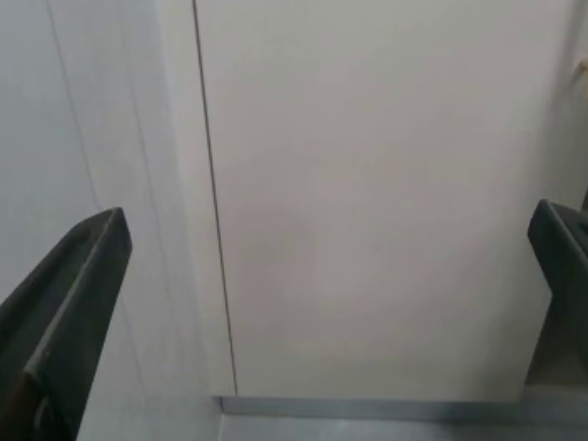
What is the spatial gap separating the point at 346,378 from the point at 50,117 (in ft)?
1.870

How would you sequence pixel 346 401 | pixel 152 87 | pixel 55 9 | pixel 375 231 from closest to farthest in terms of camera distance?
1. pixel 55 9
2. pixel 152 87
3. pixel 375 231
4. pixel 346 401

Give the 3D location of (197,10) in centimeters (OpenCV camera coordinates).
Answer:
(-8.6, -18.7, 49.3)

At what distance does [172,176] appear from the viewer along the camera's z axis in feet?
1.799

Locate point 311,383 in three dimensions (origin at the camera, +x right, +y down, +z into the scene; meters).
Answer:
(0.025, 0.228, 0.748)

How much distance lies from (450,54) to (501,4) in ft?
0.191

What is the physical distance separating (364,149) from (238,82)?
0.143 meters

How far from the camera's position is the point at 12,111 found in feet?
0.811

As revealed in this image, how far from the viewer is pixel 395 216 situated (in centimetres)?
60.1

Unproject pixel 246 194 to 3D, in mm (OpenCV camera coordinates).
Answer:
(-51, -28, 593)

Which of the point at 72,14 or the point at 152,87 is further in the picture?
the point at 152,87

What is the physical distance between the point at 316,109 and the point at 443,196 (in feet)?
0.553

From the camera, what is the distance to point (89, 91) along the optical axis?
0.331 meters

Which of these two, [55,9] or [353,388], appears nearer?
[55,9]

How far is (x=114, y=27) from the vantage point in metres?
0.375

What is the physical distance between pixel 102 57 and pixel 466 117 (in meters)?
0.348

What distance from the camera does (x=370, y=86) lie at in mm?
526

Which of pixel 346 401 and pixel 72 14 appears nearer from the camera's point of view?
pixel 72 14

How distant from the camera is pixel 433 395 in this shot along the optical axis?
0.754 meters

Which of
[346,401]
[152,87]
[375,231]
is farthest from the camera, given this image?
[346,401]

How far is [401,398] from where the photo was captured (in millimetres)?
758

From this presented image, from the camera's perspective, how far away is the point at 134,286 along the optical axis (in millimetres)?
417

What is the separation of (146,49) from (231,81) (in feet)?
0.322
